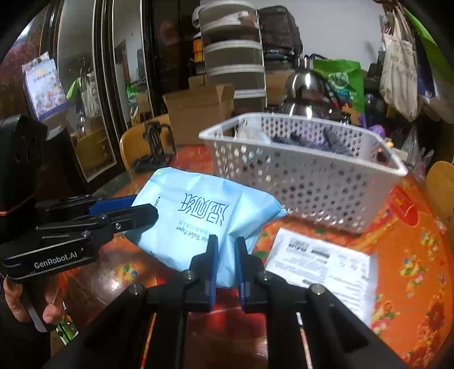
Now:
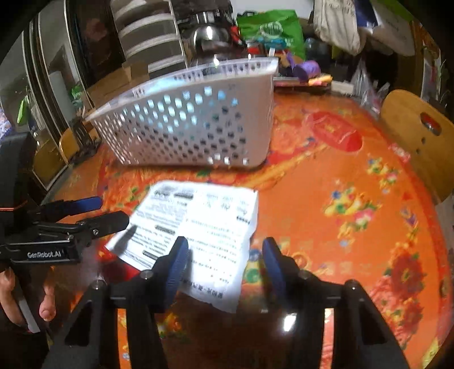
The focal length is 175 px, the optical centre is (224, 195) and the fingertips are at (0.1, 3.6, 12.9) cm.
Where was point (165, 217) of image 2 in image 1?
[309, 272]
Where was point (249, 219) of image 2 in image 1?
[368, 277]
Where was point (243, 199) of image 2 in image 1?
[363, 262]
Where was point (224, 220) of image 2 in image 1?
[355, 278]
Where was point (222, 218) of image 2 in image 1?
[354, 276]
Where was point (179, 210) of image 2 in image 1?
[321, 267]
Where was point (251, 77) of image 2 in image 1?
[390, 173]
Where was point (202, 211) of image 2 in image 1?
[339, 269]
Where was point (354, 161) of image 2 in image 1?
[414, 234]
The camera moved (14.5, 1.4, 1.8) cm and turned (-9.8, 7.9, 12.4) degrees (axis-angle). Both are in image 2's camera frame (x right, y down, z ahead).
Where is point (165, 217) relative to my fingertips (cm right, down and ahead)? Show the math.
Match in image 1: (309, 272)
Lens distortion: too large to triangulate
Depth by eye ≈ 17.1 cm
Right of the camera ≈ -6.1 cm
Down from the camera ≈ 2.3 cm
Offset = (right, down, depth) − fingertips = (-6.1, 2.3, 17.1) − (0.1, 3.6, 12.9) = (-6.2, -1.3, 4.2) cm
Would the fingertips close on that exact spot? no
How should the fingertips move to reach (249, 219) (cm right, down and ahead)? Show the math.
Match in image 1: (368, 277)
Lens distortion: too large to triangulate
Depth by eye ≈ 15.5 cm
Right of the camera = (x − centre x) × depth / focal length = (249 − 224) × 15.5 / 175 = 2.2 cm
Down from the camera = (y − centre y) × depth / focal length = (219 − 195) × 15.5 / 175 = 2.1 cm
Offset = (right, down, depth) − fingertips = (2.2, 2.1, 15.5) − (0.1, 3.6, 12.9) = (2.1, -1.5, 2.6) cm
Would the fingertips close on that exact spot? no
